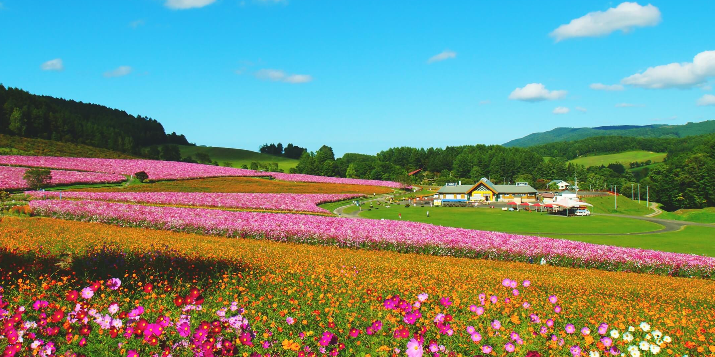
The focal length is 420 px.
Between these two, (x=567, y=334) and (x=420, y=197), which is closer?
(x=567, y=334)

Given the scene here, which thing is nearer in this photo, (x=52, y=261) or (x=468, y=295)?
(x=468, y=295)

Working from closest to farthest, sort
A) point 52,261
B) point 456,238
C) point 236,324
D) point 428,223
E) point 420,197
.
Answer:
point 236,324 < point 52,261 < point 456,238 < point 428,223 < point 420,197

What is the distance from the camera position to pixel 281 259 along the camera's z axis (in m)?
13.8

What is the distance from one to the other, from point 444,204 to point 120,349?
74524 mm

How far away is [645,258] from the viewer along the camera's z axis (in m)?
21.4

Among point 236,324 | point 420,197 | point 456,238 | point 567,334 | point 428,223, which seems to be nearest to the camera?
point 236,324

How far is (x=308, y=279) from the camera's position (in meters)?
10.1

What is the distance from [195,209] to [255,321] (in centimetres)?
2770

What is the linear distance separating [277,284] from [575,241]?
77.5 ft

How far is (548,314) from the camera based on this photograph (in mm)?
8329

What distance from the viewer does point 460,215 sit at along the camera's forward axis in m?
48.9

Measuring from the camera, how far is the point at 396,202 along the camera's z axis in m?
65.4

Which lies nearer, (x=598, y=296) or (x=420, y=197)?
(x=598, y=296)

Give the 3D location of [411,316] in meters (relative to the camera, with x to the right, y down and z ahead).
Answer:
(0.63, 1.63, 4.98)

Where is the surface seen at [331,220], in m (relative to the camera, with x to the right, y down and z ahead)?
(-1.84, 2.86, 28.43)

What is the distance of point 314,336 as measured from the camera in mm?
6014

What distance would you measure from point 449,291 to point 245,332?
5968 millimetres

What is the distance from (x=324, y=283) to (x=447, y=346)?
4.52 meters

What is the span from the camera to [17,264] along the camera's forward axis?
10.3 meters

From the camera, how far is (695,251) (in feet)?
89.7

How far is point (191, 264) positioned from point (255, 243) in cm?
783

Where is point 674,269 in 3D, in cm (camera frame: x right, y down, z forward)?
(1523, 439, 2077)
